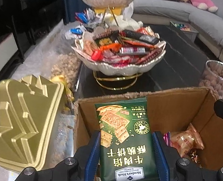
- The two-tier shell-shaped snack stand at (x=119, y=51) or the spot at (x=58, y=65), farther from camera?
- the spot at (x=58, y=65)
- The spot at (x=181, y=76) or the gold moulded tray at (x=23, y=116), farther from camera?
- the spot at (x=181, y=76)
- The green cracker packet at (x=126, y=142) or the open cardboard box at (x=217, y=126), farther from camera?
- the open cardboard box
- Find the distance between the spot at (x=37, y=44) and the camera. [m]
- approx. 1.76 meters
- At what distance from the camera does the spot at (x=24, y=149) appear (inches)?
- approx. 7 inches
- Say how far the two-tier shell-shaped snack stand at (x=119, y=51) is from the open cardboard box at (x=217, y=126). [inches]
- approx. 12 inches
